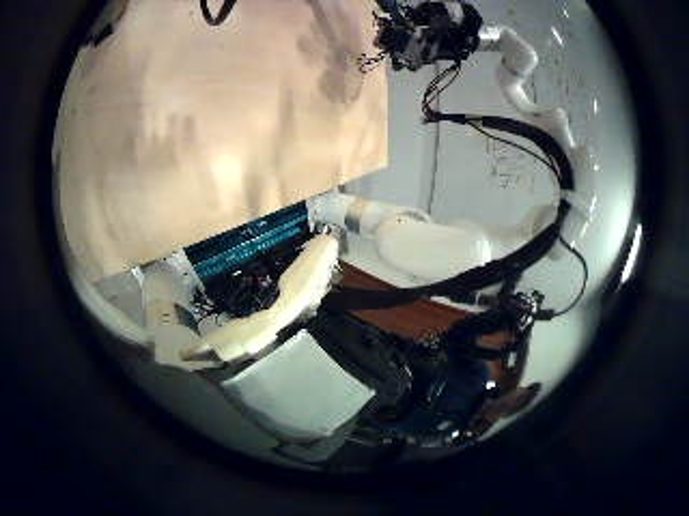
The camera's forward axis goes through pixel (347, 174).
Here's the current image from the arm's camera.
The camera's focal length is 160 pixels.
Comparing point 356,132 and point 231,67, the smaller distance from the camera belongs to point 231,67.
Comparing how far point 259,95 and point 216,160 are from the camera, the nearer is point 216,160.
The difference in camera distance, point 375,166 minus point 244,201, is 394 millimetres.
From the viewpoint of this photo, point 257,140 is 279 millimetres away.
As the crow flies, point 244,201 to point 231,67 is 244 millimetres.
distance from point 356,132 to point 375,166 is roughly 200 millimetres
Going straight from point 259,95 to point 257,140 covers 86 millimetres.
